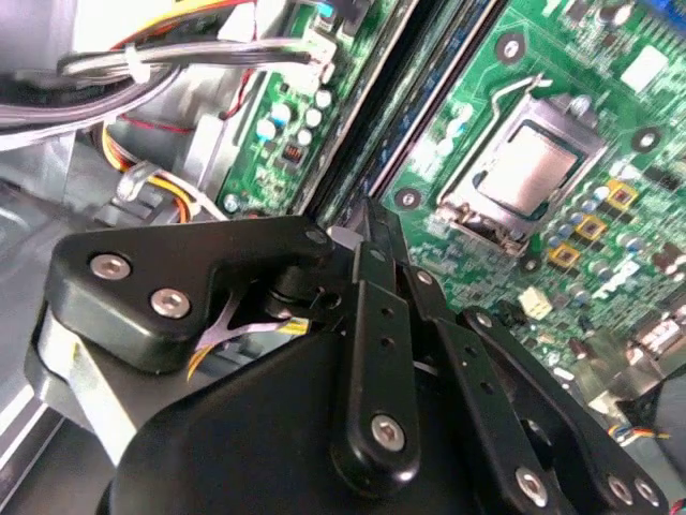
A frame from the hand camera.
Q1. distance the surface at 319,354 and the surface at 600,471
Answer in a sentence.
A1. The vector from the surface at 319,354 to the surface at 600,471 has a length of 2.4 inches.

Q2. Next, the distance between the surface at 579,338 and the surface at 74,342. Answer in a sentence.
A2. The estimated distance from the surface at 74,342 to the surface at 579,338 is 10.1 inches.

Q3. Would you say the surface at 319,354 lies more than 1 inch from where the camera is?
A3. Yep.

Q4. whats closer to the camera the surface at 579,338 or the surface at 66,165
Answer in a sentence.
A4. Of the surface at 66,165 and the surface at 579,338, the one nearer the lens is the surface at 66,165.

